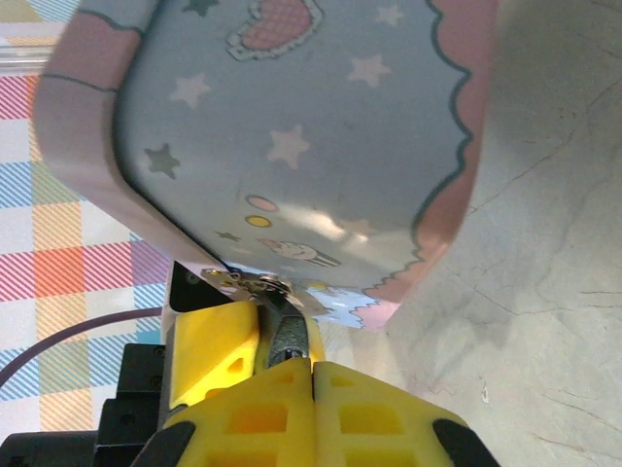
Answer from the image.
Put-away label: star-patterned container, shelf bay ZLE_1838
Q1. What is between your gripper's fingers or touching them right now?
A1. A small dark grey object next to a metal latch is at the tips of my yellow fingers.

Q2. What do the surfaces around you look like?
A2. There is a colourful checked cloth on the left and a grey, marble-like surface with thin crack lines on the right.

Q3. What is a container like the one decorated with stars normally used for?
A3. It is normally used for storing small items and keeping them together.

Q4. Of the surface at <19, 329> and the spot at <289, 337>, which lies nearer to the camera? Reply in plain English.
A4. The spot at <289, 337> is in front.

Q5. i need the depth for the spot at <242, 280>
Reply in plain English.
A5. The spot at <242, 280> sits about 116 millimetres away.

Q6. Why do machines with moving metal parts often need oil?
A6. Oil reduces friction between the parts, so they wear less and run cooler.

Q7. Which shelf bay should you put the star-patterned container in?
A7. Shelf bay ZLE_1838

